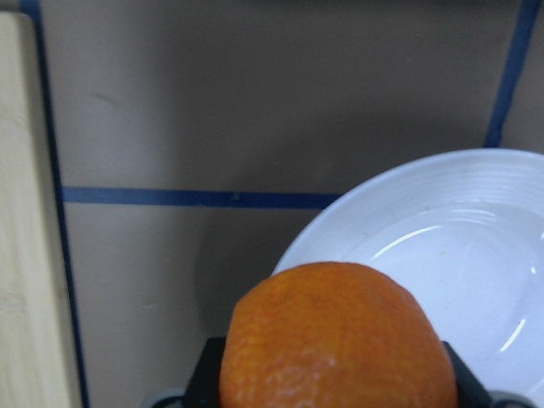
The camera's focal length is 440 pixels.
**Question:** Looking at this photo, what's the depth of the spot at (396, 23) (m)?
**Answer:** The depth is 0.219m.

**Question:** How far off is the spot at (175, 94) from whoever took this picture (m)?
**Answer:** The depth is 0.231m.

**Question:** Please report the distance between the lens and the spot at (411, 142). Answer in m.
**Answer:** The camera is 0.241m from the spot at (411, 142).

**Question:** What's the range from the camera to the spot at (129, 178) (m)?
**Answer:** 0.247m from the camera.

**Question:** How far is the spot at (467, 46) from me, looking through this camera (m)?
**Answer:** I'd estimate 0.223m.

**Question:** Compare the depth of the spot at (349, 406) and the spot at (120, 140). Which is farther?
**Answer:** That's the spot at (120, 140).

